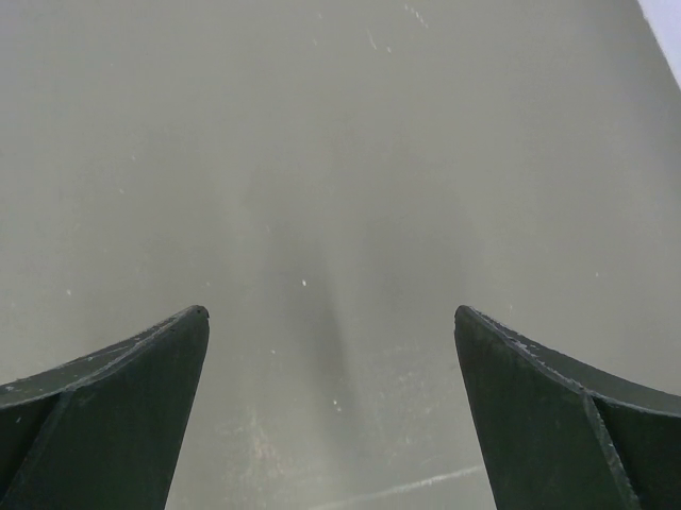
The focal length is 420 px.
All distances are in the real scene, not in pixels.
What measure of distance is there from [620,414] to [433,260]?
245 millimetres

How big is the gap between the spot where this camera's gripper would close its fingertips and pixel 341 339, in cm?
14.4

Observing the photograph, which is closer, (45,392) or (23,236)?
(45,392)

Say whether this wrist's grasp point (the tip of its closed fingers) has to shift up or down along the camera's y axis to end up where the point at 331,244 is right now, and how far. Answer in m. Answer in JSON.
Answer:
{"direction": "up", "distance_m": 0.030}

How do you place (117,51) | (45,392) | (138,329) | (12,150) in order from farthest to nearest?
1. (117,51)
2. (12,150)
3. (138,329)
4. (45,392)

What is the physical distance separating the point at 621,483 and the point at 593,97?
37.6 cm

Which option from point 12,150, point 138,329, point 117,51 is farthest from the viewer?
point 117,51

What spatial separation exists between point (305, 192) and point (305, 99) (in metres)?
0.082

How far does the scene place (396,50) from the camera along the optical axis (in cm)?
35.2

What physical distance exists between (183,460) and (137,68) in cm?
29.8

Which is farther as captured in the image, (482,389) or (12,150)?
(12,150)

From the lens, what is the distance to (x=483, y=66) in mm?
353

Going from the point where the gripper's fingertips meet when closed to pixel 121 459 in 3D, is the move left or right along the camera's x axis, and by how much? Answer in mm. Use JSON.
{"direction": "left", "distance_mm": 44}

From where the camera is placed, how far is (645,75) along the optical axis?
359 millimetres

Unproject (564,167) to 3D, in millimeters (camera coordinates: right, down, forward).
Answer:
(180, -73, 332)

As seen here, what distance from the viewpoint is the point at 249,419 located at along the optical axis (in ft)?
0.892

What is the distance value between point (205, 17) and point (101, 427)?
0.364 metres

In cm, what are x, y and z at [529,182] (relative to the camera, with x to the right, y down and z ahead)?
(14.9, -6.0, 32.7)

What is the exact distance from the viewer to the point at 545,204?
32.3 centimetres

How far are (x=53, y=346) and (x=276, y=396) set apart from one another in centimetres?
15.3

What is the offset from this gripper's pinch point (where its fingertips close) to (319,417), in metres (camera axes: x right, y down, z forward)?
(-0.010, 0.085, 0.126)

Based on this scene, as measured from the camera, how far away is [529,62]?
1.170 ft

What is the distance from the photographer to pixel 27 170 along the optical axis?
1.005 ft

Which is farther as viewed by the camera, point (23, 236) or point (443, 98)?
point (443, 98)

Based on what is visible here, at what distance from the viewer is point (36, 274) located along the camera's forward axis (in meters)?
0.288

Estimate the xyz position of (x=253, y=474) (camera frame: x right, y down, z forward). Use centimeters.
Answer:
(-5.5, 13.8, 26.3)

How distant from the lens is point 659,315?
0.305 m
